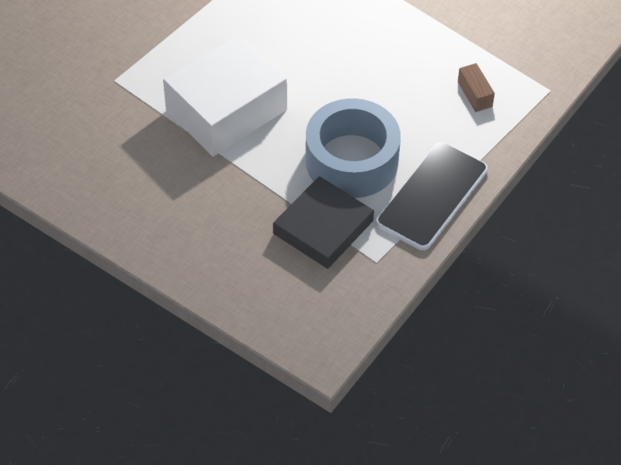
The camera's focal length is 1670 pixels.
What's the distance to the block @ column 476, row 87 from the camera position? 1.95 m
What's the distance to the surface at column 412, row 392 from the camera position? 2.78 m
What's the distance to the surface at column 19, row 149 from the camera position? 1.92 m
What's the distance to the box @ column 323, row 222 from the camera position? 1.84 m
What's the distance to the phone @ column 431, row 195 from the camera position? 1.88 m
What's the distance to the surface at column 351, row 235 from the camera position? 1.83 m
